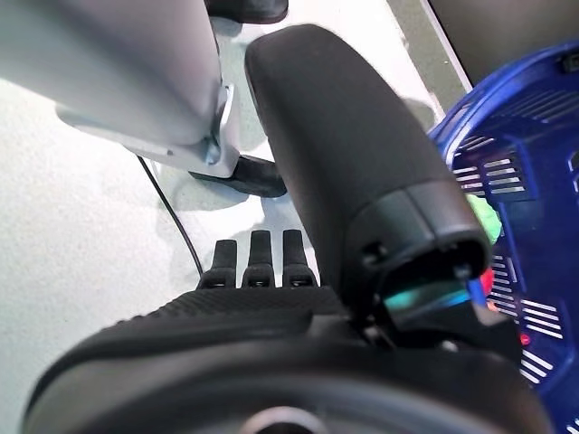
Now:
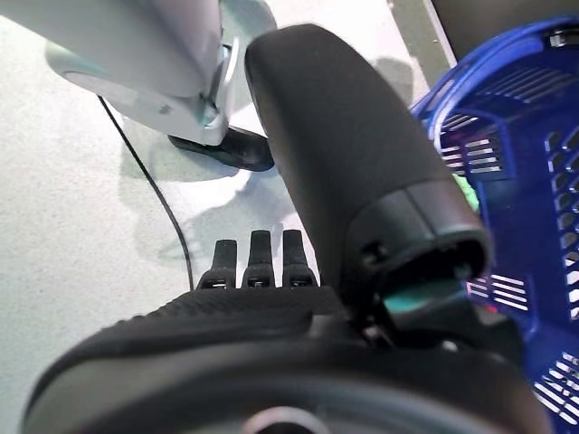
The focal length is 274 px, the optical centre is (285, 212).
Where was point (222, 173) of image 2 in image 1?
[237, 200]
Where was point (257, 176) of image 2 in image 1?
[272, 202]
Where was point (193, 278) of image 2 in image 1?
hidden
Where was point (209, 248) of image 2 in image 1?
hidden
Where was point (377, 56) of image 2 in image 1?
hidden
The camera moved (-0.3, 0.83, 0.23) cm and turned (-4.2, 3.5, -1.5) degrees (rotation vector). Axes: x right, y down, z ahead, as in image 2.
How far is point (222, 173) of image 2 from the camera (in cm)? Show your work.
Same point in image 1: (237, 200)
Lens distortion: small
With the camera's turn undone = (237, 200) rotated by (4.2, -3.5, 1.5) degrees = (220, 178)
Disparity in y = 178 − 173 = 5 px, too small to triangulate
Estimated depth ≈ 39.1 cm
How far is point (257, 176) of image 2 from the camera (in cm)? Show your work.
Same point in image 1: (272, 202)
Lens distortion: small
With the camera's turn undone = (272, 202) rotated by (4.2, -3.5, 1.5) degrees = (256, 181)
Disparity in y = 181 − 176 = 5 px, too small to triangulate
Estimated depth ≈ 39.8 cm
